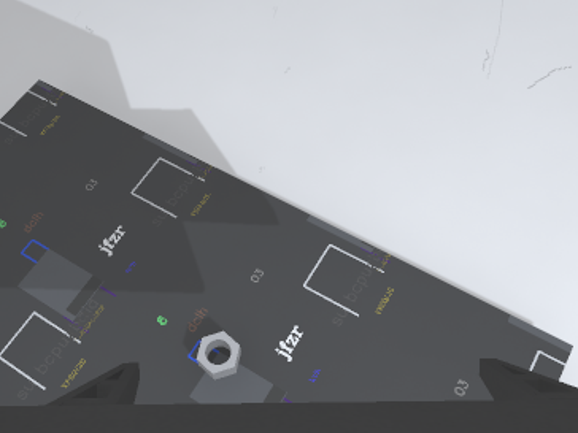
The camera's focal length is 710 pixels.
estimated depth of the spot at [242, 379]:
9.2 inches
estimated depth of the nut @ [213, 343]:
9.3 inches
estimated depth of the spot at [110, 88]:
12.3 inches
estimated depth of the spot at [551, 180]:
11.3 inches
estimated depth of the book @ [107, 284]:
9.9 inches
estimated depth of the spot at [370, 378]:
9.3 inches
